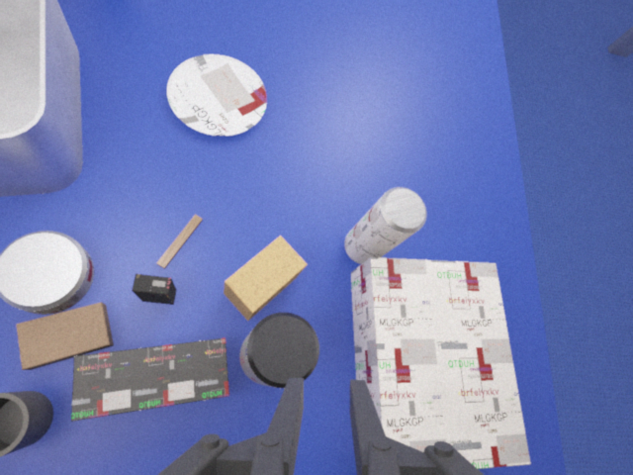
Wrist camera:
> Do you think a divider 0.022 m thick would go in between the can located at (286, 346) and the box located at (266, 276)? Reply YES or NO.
NO.
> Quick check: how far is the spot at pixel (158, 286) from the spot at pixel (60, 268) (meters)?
0.108
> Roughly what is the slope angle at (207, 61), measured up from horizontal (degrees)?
23
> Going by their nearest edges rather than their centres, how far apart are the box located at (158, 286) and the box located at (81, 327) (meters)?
0.037
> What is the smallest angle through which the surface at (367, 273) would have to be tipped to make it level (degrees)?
89
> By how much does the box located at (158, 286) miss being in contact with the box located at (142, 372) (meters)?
0.047
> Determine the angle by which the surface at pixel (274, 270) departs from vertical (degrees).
90
